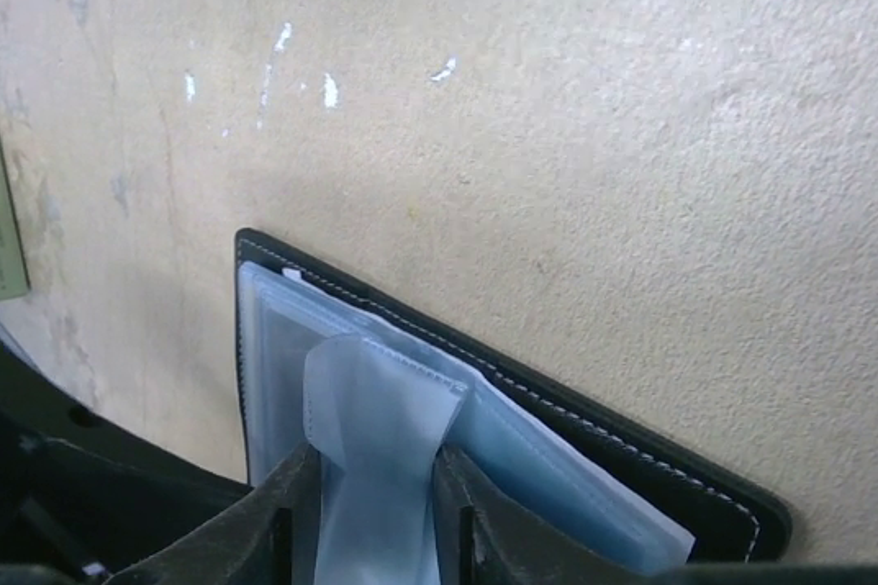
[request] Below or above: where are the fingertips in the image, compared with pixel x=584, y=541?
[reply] Above
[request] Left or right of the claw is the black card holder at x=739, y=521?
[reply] Right!
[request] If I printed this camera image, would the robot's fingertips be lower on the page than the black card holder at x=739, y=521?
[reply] No
